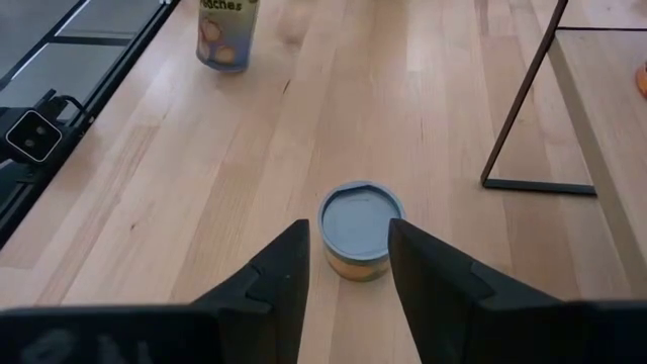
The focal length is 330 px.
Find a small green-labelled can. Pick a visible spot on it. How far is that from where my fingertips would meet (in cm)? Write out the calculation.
Where the fingertips would meet: pixel (354, 237), depth ≈ 10.9 cm
Small green-labelled can: pixel (354, 226), depth ≈ 24.2 cm
Ahead = object depth − fingertip depth = 24.2 − 10.9 = 13.3 cm
Right of the fingertips ≈ 1.3 cm
Down from the fingertips ≈ 1.5 cm
Straight-line distance = √(ahead² + right² + down²) = √(13.3² + 1.3² + 1.5²) = 13.4 cm
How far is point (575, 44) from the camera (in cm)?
19.7
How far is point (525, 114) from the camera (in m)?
0.36
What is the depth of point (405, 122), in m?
0.37
